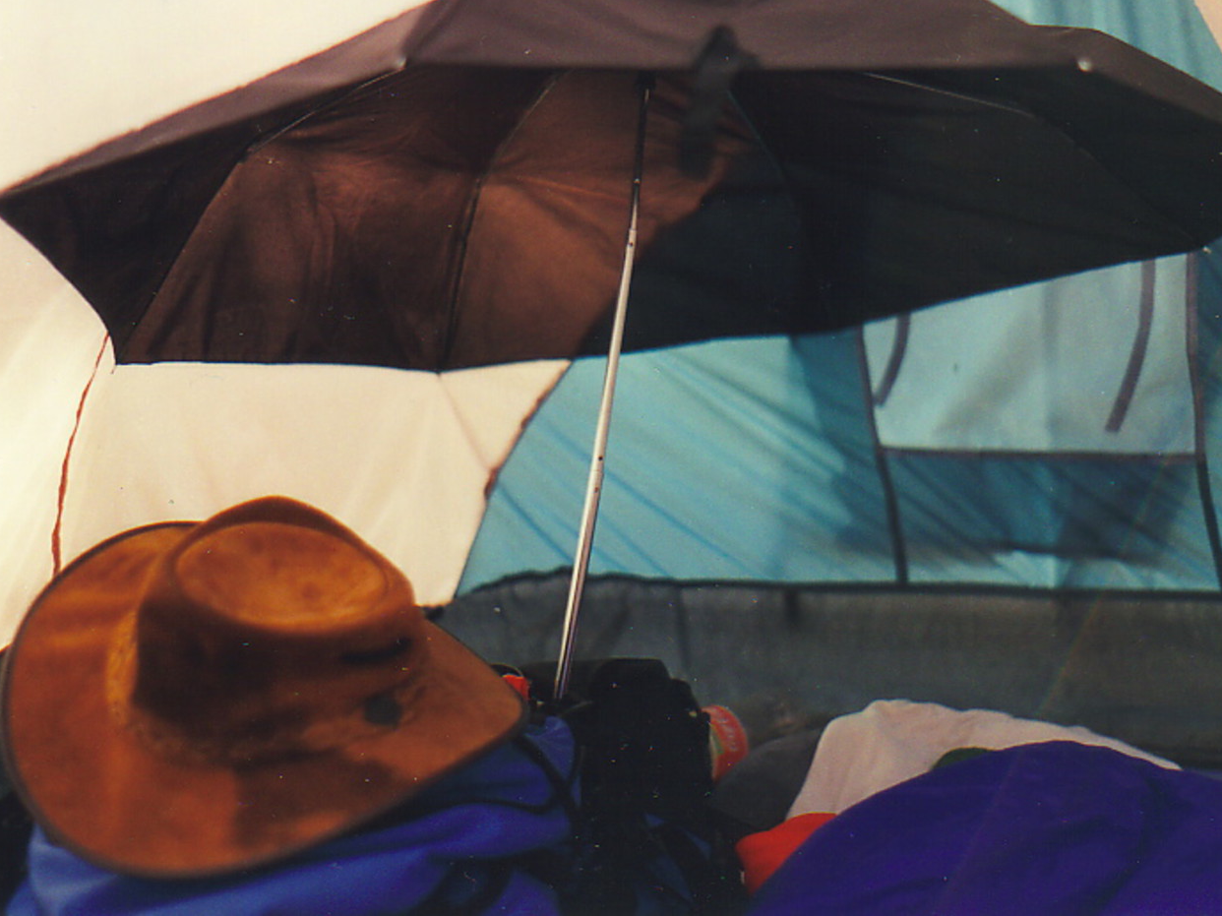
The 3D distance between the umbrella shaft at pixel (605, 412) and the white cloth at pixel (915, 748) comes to 1.3 feet.
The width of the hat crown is 0.5 feet.
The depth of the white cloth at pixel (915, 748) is 4.1 feet.
